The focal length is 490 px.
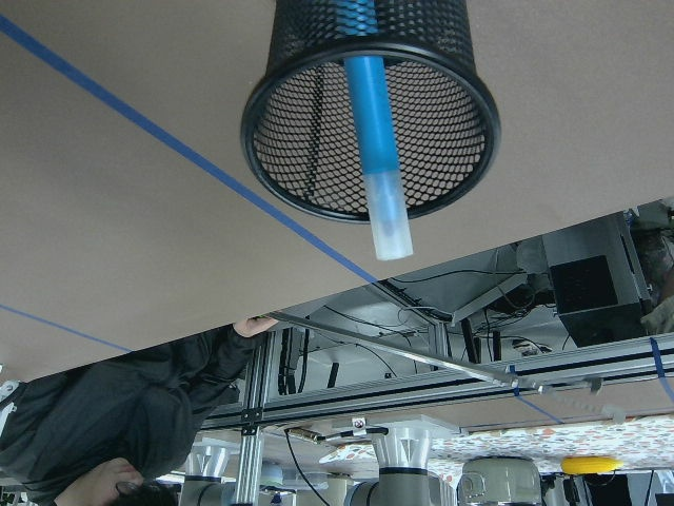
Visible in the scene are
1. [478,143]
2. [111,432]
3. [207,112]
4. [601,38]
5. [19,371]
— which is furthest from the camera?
[111,432]

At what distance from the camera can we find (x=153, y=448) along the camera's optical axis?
109.9 centimetres

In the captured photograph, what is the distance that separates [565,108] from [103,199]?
0.329 meters

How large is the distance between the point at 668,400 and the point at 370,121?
103.1 centimetres

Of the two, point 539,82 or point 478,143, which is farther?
point 539,82

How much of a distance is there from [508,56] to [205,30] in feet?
0.505

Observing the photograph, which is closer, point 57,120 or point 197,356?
point 57,120

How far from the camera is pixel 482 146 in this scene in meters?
0.178

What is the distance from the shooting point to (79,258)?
18.30 inches

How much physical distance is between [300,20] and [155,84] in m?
0.152

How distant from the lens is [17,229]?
0.419m

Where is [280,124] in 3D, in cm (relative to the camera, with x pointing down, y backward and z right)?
(-5.2, -19.8, -2.3)

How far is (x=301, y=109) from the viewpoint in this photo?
0.694ft

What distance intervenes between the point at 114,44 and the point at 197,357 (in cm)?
98.6

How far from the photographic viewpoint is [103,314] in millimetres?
593

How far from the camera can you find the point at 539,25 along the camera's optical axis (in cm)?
23.3

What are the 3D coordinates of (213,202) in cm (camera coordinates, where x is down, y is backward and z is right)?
(-3.7, -37.4, -9.5)

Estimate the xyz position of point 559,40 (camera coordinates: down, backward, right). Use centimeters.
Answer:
(-10.4, -24.0, 11.0)

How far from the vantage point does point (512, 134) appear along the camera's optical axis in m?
0.298

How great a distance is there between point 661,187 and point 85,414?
3.553ft

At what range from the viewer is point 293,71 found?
0.475 feet

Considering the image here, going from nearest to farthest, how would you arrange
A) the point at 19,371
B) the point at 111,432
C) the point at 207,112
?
1. the point at 207,112
2. the point at 19,371
3. the point at 111,432

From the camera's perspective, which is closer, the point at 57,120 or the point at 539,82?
the point at 539,82
